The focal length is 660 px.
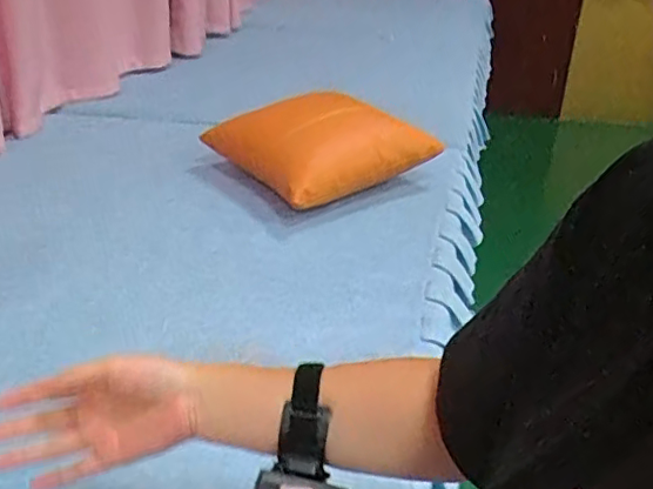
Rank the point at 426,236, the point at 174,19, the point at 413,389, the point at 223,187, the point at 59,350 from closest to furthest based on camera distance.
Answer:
the point at 413,389, the point at 59,350, the point at 426,236, the point at 223,187, the point at 174,19

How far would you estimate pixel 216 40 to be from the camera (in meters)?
2.537

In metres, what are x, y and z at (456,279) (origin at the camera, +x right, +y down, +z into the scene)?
(0.218, 0.058, 1.115)

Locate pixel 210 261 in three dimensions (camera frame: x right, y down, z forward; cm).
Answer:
(-18.7, 2.8, 107.6)

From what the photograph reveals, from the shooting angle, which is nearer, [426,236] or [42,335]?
[42,335]

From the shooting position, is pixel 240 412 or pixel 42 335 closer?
pixel 240 412

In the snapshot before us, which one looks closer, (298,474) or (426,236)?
(298,474)

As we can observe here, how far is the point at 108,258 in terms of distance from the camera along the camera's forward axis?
1.121 meters

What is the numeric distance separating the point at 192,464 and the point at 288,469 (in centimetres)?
24.4

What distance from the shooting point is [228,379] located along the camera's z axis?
1.711ft

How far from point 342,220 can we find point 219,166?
390mm

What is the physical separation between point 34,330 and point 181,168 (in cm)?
58.7

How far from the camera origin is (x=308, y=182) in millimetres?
1212

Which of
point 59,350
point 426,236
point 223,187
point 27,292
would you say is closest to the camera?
point 59,350

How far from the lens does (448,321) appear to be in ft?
3.215

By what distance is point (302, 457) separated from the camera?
0.504 metres

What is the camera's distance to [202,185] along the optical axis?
137.1cm

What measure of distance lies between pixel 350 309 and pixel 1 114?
1029 mm

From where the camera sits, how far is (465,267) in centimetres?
117.6

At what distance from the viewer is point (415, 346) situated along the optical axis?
3.030 feet

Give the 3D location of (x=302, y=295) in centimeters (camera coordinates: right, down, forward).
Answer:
(-3.7, 7.8, 101.4)

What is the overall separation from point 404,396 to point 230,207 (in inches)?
31.25

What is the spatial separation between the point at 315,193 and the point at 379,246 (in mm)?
170
